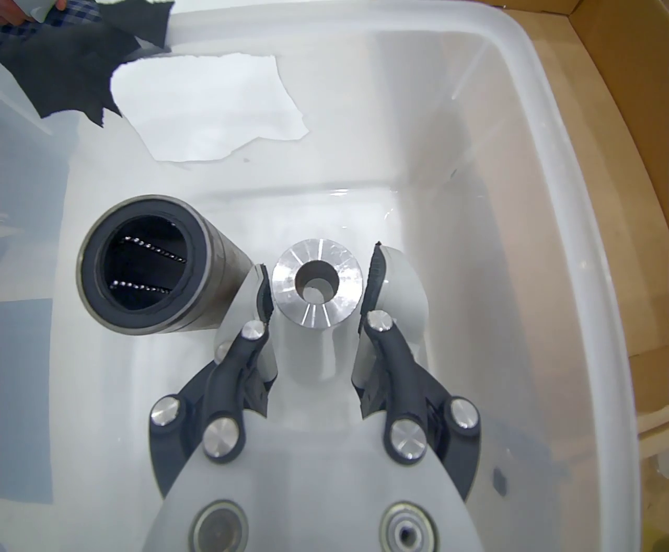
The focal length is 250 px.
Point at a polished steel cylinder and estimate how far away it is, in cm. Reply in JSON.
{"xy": [154, 267], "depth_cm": 11.4}
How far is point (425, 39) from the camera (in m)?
0.08
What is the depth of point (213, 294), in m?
0.09
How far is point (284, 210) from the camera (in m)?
0.17
